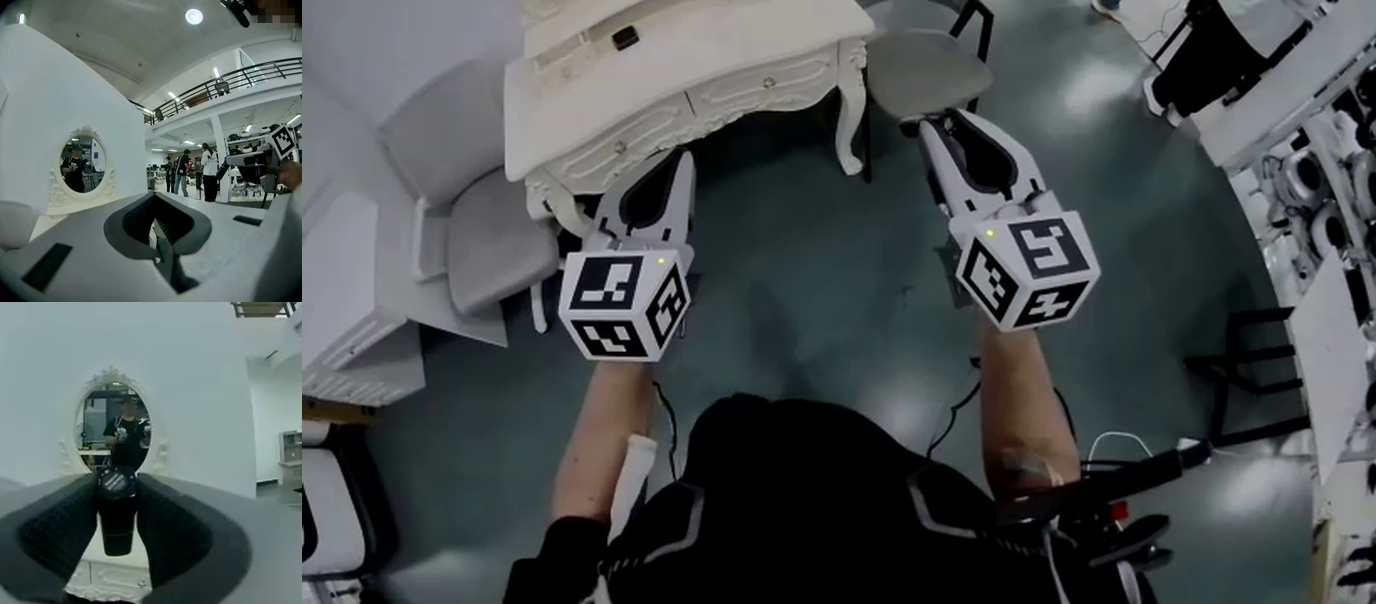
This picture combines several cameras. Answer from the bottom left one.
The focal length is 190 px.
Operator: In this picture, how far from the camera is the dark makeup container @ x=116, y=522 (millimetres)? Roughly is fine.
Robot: 121 mm
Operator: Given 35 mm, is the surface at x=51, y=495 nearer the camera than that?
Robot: no
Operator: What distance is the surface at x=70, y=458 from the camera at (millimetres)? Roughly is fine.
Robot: 1106 mm
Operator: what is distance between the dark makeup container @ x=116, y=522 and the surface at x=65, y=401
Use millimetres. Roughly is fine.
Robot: 1172 mm
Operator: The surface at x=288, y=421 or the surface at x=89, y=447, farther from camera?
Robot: the surface at x=288, y=421
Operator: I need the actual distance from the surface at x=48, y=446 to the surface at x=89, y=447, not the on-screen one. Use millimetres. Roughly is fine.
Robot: 273 mm
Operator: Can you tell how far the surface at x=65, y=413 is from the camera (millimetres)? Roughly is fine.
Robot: 1096 mm
